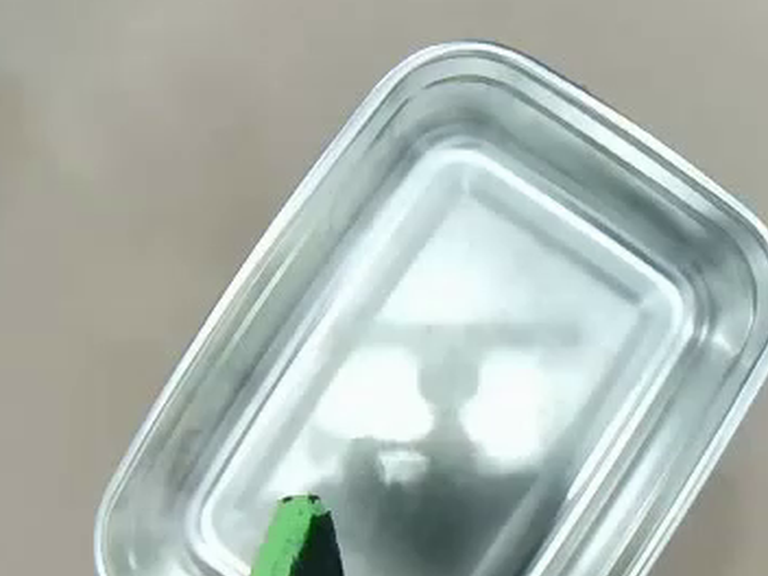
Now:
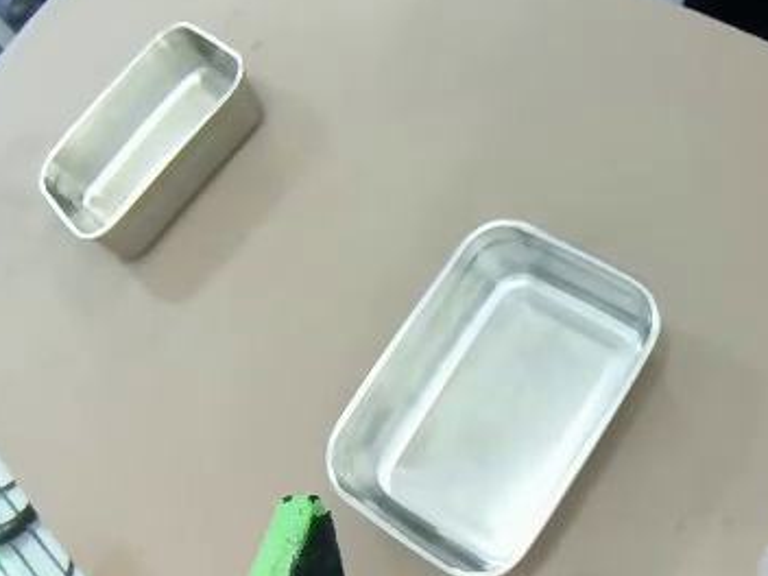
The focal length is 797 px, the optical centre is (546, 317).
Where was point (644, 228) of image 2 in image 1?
[699, 79]
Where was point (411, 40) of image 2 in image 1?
out of view
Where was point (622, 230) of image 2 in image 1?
[661, 77]
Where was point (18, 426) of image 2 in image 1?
out of view
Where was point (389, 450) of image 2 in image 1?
[210, 474]
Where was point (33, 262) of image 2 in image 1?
out of view
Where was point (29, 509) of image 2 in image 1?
out of view
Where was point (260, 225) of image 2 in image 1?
out of view
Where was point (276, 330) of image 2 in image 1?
out of view
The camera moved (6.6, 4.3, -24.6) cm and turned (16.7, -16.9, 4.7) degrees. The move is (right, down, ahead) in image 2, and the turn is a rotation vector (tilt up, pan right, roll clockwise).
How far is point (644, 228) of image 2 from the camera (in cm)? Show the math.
Match in image 1: (699, 79)
Lens distortion: too large to triangulate
Depth ~ 50.2 cm
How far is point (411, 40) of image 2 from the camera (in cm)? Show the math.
Match in image 1: out of view, so can't triangulate
Depth ~ 59.6 cm
